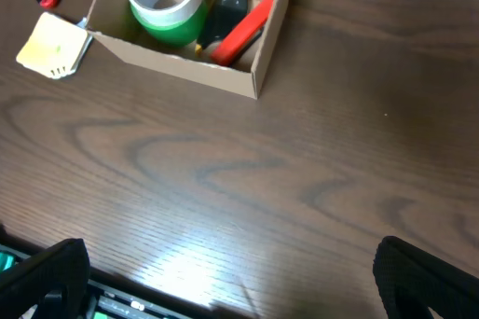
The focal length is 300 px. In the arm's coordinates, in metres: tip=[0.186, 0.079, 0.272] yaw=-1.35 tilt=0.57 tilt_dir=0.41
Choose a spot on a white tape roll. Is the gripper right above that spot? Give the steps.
White tape roll: at (172, 14)
Going straight down, the gripper lands at: (257, 207)
Offset right in the picture ≈ -0.083 m
Offset up in the picture ≈ 0.203 m
Picture right, in the arm's axes = (cos(yaw), sin(yaw)) = (cos(-1.35), sin(-1.35)) = (0.219, -0.976)
Picture up, in the arm's axes = (-sin(yaw), cos(yaw)) = (0.976, 0.219)
Move = offset right · picture right + offset up · picture up = -0.083 · (0.219, -0.976) + 0.203 · (0.976, 0.219) = (0.180, 0.125) m
Goal = tip + move = (0.186, 0.079) + (0.180, 0.125) = (0.366, 0.204) m
Distance to move = √(0.180² + 0.125²) = 0.219 m
Lined up (within 0.02 m)? 0.219 ≥ 0.02, so no
